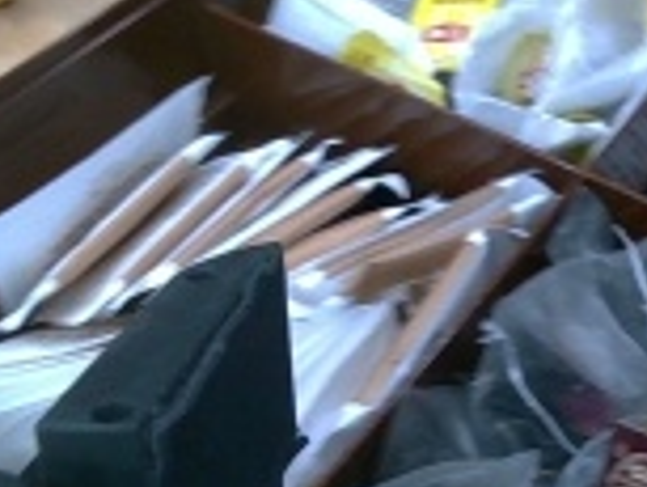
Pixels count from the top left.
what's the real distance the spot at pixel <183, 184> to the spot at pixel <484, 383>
About 10.1 cm.
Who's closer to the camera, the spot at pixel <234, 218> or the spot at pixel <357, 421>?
The spot at pixel <357, 421>.
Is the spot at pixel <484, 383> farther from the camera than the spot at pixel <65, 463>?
Yes.
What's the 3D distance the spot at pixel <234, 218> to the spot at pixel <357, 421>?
About 7.8 cm.
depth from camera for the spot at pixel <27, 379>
About 19.0 cm.
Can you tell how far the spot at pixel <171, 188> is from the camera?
About 23.8 cm.
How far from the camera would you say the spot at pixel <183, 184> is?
About 24.2 cm.
